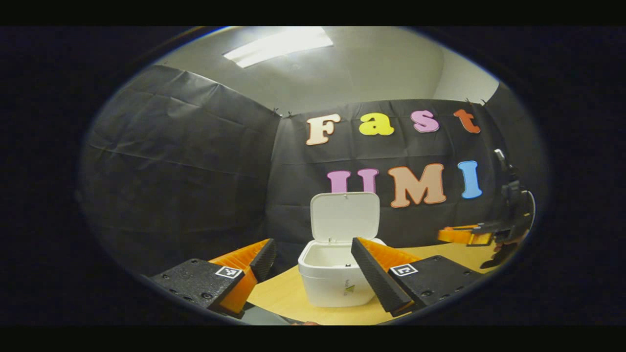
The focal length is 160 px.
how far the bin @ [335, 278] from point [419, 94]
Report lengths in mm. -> 1404 mm
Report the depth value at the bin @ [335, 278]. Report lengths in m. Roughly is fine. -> 0.23 m
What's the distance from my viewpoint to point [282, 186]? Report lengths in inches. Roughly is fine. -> 44 in
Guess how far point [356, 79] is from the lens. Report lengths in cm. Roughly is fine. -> 110 cm
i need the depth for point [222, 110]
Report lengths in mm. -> 842 mm
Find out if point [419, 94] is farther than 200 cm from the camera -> Nope
